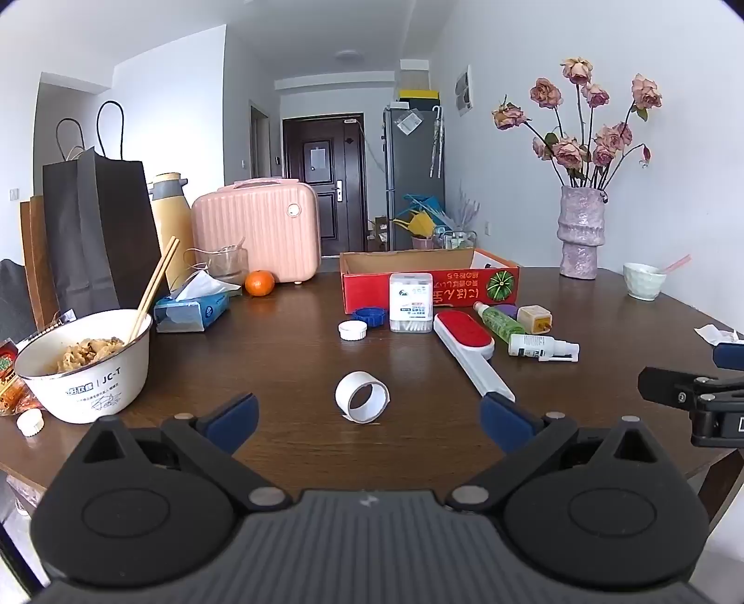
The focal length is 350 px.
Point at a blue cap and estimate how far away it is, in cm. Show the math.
Position in the image: (371, 316)
Endpoints: (351, 319), (387, 316)
Size in pixels = √((387 − 351)² + (319 − 316)²) = 36 px
True size ≈ 5.6 cm
Depth = focal length × true size ÷ size in pixels = 350 × 5.6 ÷ 36 = 54.4 cm
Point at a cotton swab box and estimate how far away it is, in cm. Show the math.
Position in the image: (412, 301)
Endpoints: (411, 273), (411, 332)
Size in pixels = 332 − 273 = 59 px
True size ≈ 9.0 cm
Depth = focal length × true size ÷ size in pixels = 350 × 9.0 ÷ 59 = 53.4 cm
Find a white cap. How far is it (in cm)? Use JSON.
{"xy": [352, 330], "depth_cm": 50.6}
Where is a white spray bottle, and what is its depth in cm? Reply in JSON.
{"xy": [542, 346], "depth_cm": 41.0}
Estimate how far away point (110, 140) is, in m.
2.463
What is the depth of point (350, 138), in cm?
462.8
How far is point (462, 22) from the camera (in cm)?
193.5
